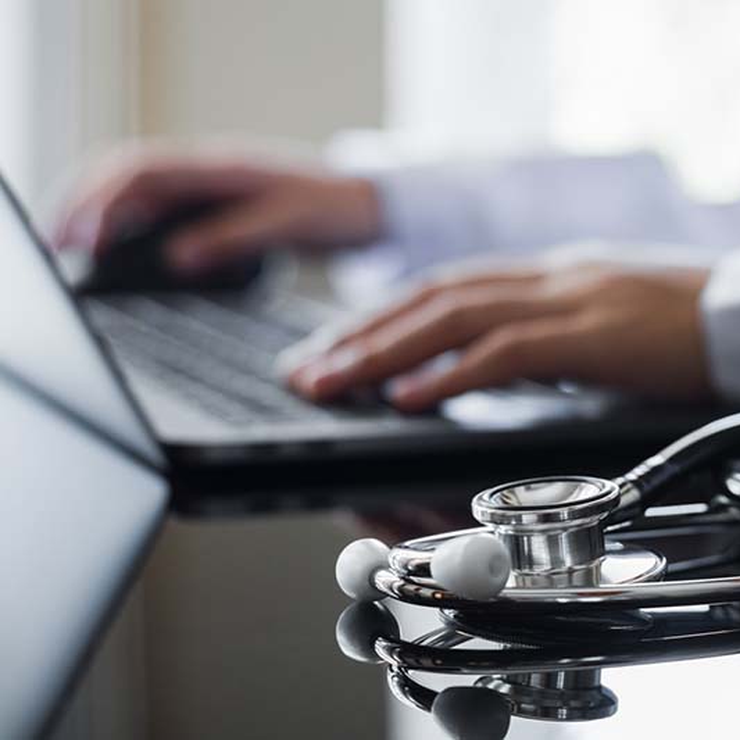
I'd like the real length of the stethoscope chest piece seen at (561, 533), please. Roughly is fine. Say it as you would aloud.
two inches
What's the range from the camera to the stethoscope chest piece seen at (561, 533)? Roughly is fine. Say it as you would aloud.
eighteen inches
